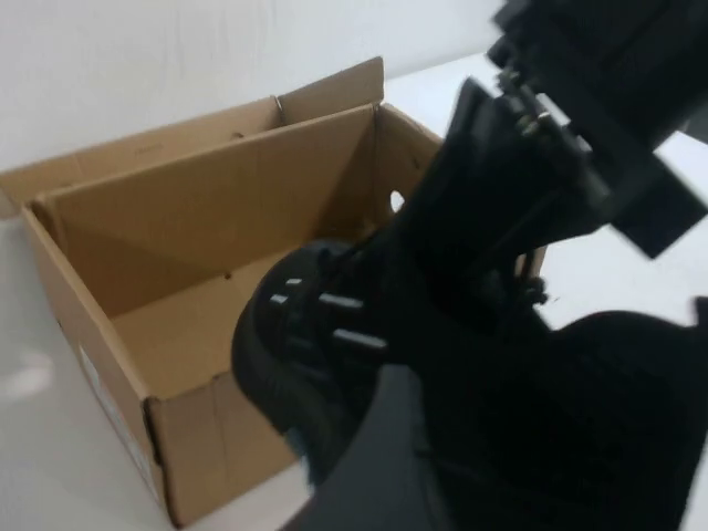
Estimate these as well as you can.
Operator: How far away from the viewer does the point at 586,162 sit in cm? Number only.
Robot: 17.8
Operator: Say the depth of the point at 84,84. [cm] Number only.
Robot: 67.0
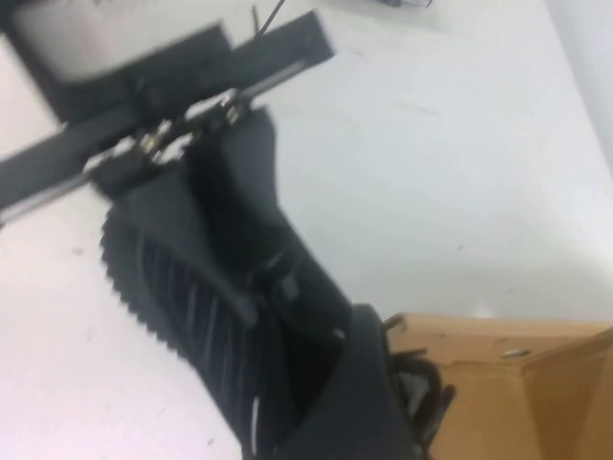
Operator: How far away from the viewer does the point at 313,76 sit in cm? Number only.
Robot: 68.7
Operator: Say the depth of the point at 450,68. [cm] Number only.
Robot: 77.0
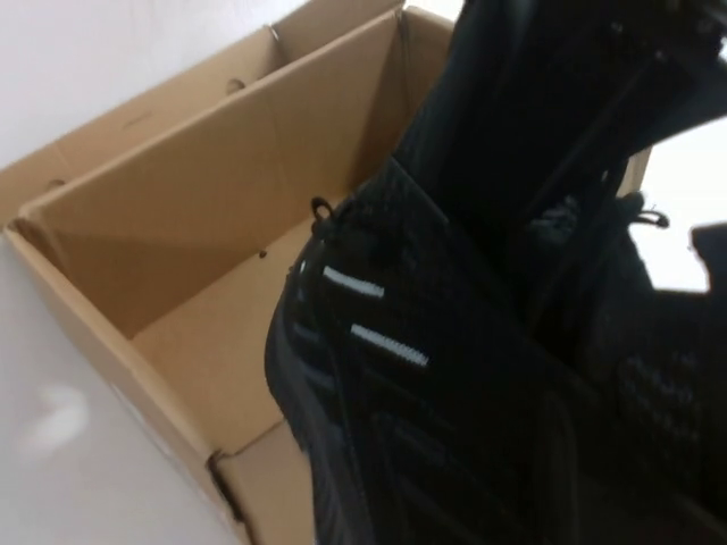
Operator: How far away from the viewer does the point at 140,98 sit in cm? Number only.
Robot: 59.0
Operator: Say the depth of the point at 200,232. [cm] Number only.
Robot: 46.7
